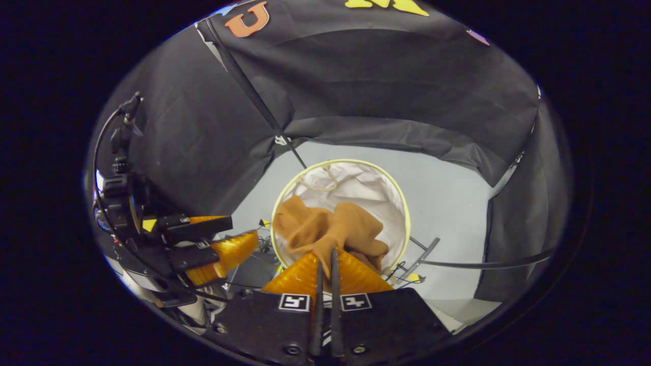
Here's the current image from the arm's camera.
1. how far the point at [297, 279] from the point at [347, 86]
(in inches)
Approx. 29.4in.
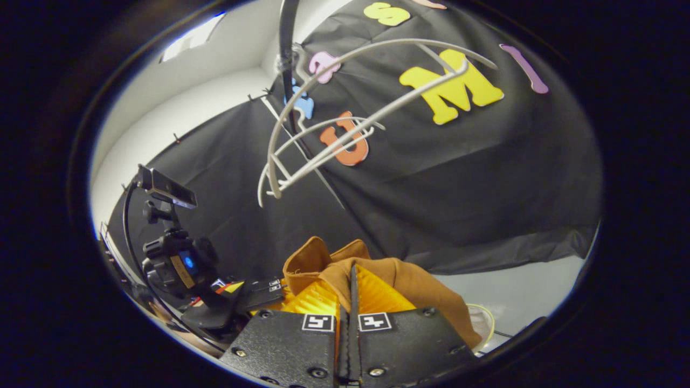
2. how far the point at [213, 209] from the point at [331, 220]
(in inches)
Approx. 37.8in.
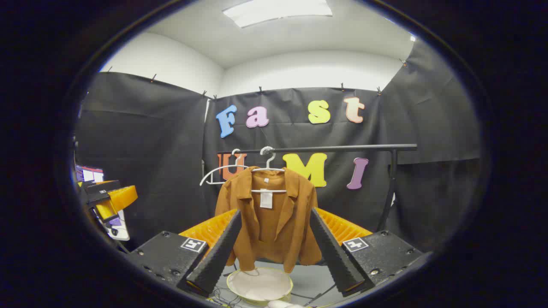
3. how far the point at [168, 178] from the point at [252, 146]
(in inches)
Approx. 33.4in.
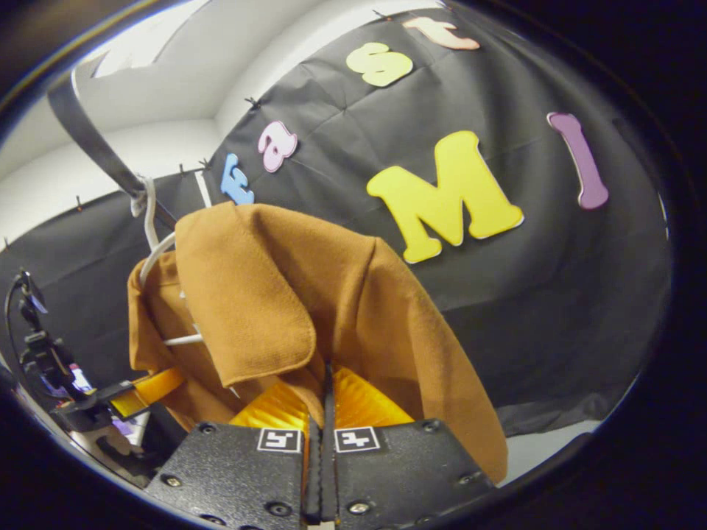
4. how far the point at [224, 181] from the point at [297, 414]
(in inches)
Approx. 48.4in.
